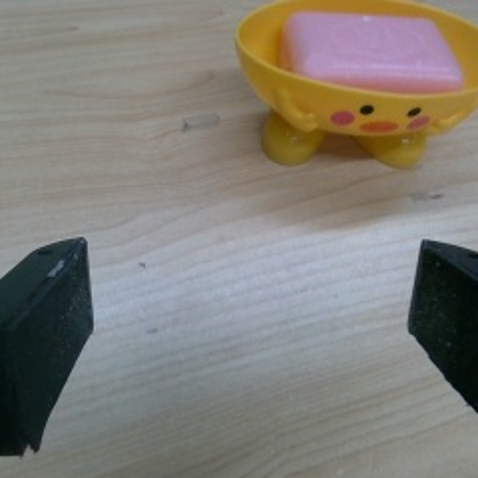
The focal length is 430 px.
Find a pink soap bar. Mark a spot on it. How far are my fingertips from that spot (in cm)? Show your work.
Where the fingertips would meet: at (248, 264), depth: about 11.2 cm
Pink soap bar: at (387, 54), depth: about 19.1 cm
Ahead = object depth - fingertip depth = 19.1 - 11.2 = 7.9 cm
Right of the fingertips: about 7.0 cm
Down from the fingertips: about -8.9 cm
Straight-line distance = sqrt(ahead^2 + right^2 + down^2) = sqrt(7.9^2 + 7.0^2 + (-8.9)^2) = 13.8 cm
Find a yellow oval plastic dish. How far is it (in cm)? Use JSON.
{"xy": [303, 100], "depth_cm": 18.5}
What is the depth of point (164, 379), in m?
0.165
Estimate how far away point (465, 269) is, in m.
0.080
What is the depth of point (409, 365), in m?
0.175
